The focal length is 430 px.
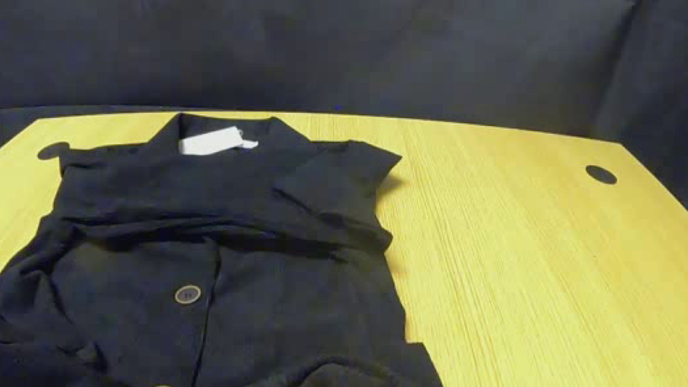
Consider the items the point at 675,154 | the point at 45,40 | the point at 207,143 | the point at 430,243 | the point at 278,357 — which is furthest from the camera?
the point at 675,154

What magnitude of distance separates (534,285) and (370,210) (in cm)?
16.7

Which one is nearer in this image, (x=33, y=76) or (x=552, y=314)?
(x=552, y=314)

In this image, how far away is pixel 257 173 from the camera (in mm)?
381

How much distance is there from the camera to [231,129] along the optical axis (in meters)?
0.57

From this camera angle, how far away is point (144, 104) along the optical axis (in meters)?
0.75

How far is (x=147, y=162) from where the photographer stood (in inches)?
15.41

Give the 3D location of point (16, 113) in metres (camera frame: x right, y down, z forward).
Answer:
(-0.695, -0.233, 0.719)

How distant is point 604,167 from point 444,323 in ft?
1.60

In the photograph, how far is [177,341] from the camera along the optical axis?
259 mm

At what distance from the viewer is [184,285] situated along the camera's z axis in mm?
305

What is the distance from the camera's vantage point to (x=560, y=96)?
2.273 ft

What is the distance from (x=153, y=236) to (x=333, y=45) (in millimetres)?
494

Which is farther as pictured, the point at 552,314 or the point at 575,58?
the point at 575,58

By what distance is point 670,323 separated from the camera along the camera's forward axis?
0.31 meters

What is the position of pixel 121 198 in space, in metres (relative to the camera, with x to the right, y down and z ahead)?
(-0.192, -0.002, 0.340)

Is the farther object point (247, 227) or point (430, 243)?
point (430, 243)

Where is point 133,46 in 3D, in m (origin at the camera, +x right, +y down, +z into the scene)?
(-0.375, -0.319, 0.681)

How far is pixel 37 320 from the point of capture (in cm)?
25.4

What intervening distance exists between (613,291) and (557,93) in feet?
1.55

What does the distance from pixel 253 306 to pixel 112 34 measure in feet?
2.20

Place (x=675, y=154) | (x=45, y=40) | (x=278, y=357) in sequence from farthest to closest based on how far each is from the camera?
1. (x=675, y=154)
2. (x=45, y=40)
3. (x=278, y=357)

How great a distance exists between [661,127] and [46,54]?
121.8cm
